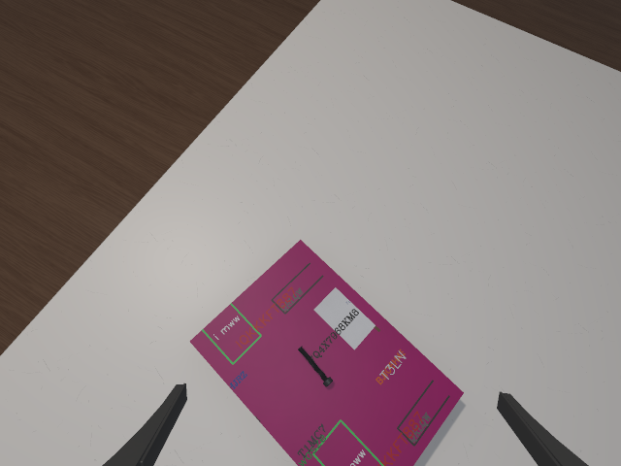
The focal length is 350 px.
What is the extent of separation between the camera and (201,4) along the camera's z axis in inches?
69.58

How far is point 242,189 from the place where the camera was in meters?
0.444

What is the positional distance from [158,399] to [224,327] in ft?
0.316

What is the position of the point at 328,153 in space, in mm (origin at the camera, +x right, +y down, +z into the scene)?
(25, -109, 476)

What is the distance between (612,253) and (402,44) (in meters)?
0.433

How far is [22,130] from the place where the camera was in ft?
4.579

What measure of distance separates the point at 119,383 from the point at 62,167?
132.3 cm

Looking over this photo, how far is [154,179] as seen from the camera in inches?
53.30

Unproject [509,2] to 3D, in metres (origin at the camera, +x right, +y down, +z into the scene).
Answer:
(1.130, -1.306, 1.965)

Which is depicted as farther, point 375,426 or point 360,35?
point 360,35

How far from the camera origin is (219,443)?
0.334 meters

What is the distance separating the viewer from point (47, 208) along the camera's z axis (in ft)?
4.178

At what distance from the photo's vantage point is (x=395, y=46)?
571mm

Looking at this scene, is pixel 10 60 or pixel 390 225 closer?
pixel 390 225

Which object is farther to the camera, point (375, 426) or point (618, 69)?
point (618, 69)

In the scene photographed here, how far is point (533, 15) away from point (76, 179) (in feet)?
8.017

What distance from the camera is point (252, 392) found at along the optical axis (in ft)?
1.065

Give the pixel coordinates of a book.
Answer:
(349,348)

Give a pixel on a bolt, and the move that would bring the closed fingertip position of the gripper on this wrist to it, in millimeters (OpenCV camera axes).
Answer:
(315, 367), offset (-6, 73, 213)
